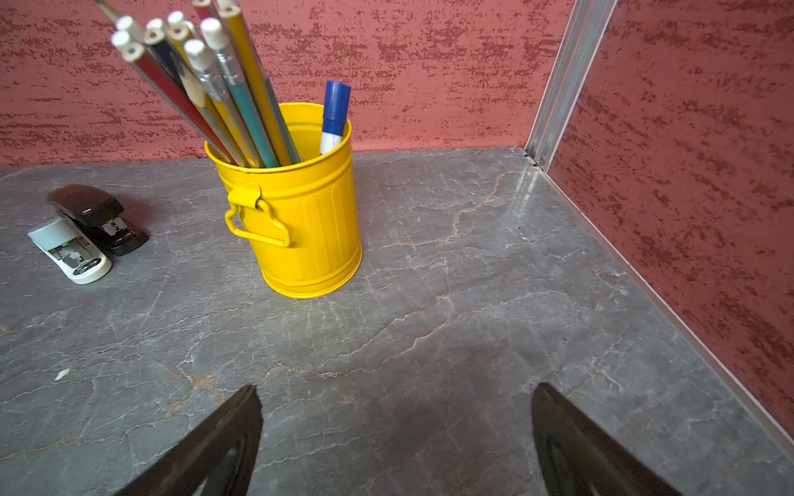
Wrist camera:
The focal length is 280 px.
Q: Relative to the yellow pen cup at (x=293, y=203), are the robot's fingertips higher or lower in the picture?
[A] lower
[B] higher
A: A
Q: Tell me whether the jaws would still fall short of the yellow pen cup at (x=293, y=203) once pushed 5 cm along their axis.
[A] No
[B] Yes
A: B
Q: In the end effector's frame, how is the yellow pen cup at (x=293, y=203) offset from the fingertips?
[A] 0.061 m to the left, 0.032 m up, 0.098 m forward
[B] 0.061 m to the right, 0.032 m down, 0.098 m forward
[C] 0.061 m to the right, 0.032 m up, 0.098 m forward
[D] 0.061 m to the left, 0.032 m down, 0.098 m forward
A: A
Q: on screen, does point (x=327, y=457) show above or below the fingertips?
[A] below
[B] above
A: A
